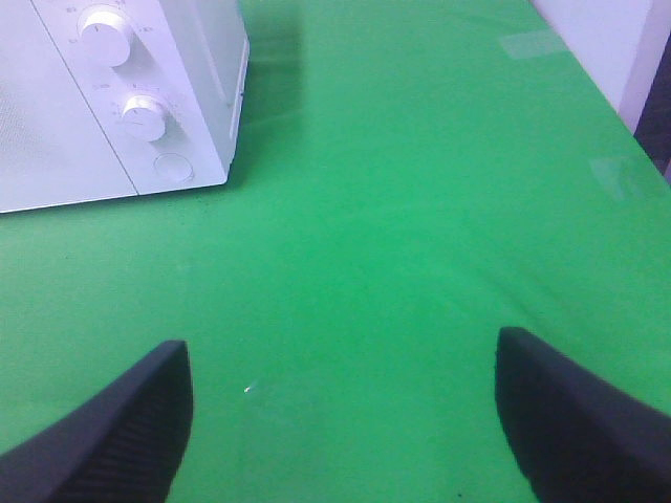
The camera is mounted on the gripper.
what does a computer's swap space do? It uses disk storage to hold memory pages moved out of RAM, for example when RAM runs low.
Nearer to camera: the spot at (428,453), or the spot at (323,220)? the spot at (428,453)
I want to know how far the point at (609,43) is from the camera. 62.4 centimetres
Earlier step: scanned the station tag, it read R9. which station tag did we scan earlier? The station tag read R9.
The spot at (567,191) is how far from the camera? 49.0 centimetres
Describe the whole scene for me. A smooth green surface fills most of the view, with two dark, blurry gripper fingers at the bottom corners. At the upper left is a pale block with a column of round features on its face, next to another pale surface. A pale area also shows at the upper right, and the middle of the green surface is clear.
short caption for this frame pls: Gripper above a mostly empty green surface
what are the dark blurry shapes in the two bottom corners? They look like the gripper's own fingers, out of focus because they're close to the camera.
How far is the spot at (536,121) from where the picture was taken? 56.7 centimetres
